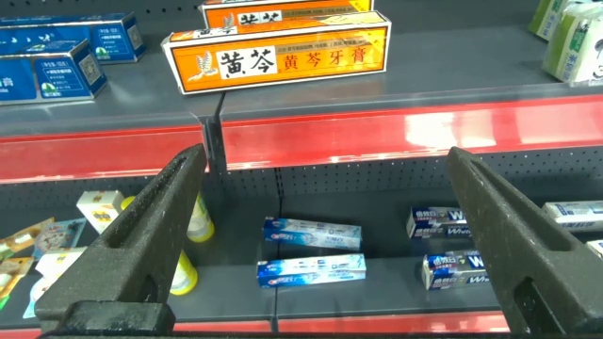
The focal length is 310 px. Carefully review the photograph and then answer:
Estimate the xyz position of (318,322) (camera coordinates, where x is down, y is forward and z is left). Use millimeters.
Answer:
(253, 520, -32)

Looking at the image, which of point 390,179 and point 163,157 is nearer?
point 163,157

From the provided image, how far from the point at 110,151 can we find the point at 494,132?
342 millimetres

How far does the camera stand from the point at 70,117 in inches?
11.43

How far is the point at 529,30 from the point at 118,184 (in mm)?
781

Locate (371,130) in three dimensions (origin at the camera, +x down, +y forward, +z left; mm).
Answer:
(-37, 259, -60)

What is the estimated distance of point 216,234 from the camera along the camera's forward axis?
0.66 metres

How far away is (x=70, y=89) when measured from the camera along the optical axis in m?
0.32

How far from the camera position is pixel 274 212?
686 millimetres

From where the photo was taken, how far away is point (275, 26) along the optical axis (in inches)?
10.81

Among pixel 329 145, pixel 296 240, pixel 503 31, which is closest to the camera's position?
pixel 329 145

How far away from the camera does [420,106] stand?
0.25 metres

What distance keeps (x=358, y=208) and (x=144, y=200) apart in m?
0.62

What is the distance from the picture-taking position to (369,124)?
258mm

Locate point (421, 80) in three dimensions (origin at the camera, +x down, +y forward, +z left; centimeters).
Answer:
(-8.5, 27.8, -11.1)

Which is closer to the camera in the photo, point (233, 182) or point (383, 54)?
point (383, 54)

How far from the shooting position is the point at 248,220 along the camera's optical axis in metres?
0.67

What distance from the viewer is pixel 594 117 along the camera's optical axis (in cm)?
24.4

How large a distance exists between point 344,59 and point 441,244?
0.46 metres

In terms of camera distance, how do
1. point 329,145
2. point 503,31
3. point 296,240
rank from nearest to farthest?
1. point 329,145
2. point 503,31
3. point 296,240

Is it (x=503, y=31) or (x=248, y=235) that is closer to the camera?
(x=503, y=31)

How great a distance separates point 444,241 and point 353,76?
44.9 centimetres

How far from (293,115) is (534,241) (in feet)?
0.68
